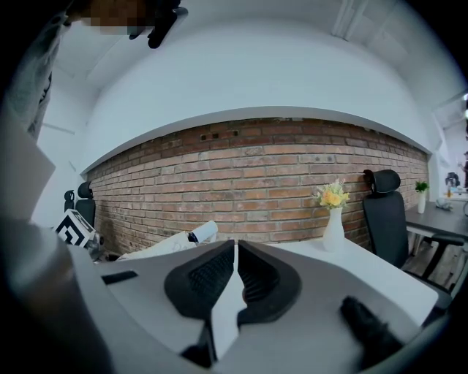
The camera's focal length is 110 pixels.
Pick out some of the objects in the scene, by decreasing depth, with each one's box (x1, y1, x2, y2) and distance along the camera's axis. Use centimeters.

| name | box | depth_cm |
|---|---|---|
| yellow flower bouquet | [314, 179, 350, 209] | 34.9 |
| white cylinder | [192, 221, 218, 243] | 25.2 |

